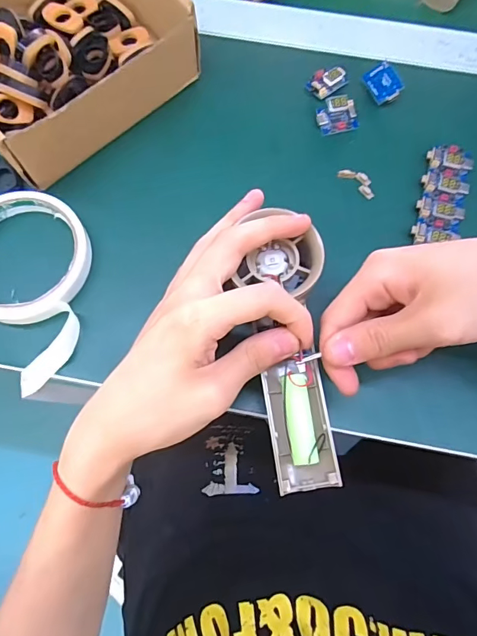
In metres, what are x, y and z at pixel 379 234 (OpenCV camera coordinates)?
(0.104, -0.061, 0.320)

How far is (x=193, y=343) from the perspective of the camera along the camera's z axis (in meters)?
0.222

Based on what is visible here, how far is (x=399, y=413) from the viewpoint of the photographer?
27.8 cm

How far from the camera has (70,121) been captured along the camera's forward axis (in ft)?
0.961

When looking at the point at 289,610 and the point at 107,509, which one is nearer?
the point at 107,509

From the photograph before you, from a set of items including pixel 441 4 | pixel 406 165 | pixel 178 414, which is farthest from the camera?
pixel 441 4

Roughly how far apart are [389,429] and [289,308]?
0.362 ft

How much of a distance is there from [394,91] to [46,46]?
0.866ft

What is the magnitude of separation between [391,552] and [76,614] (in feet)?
0.862

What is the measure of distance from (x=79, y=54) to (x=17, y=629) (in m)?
0.380

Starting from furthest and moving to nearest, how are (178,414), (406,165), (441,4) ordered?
1. (441,4)
2. (406,165)
3. (178,414)

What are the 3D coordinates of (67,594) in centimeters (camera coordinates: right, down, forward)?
(-9.3, 15.1, 23.8)

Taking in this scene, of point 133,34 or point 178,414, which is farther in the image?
point 133,34

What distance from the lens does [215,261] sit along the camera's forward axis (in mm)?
237

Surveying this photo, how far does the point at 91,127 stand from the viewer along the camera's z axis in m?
0.308

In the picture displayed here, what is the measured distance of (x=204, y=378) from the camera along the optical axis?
225mm

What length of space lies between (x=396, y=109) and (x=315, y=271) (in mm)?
181

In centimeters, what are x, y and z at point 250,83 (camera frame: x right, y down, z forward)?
(1.0, -18.8, 34.8)

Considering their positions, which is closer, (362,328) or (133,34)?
(362,328)

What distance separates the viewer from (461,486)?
1.544 feet

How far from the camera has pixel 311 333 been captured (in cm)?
24.3

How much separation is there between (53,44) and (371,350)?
1.046 feet

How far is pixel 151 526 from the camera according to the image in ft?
1.444
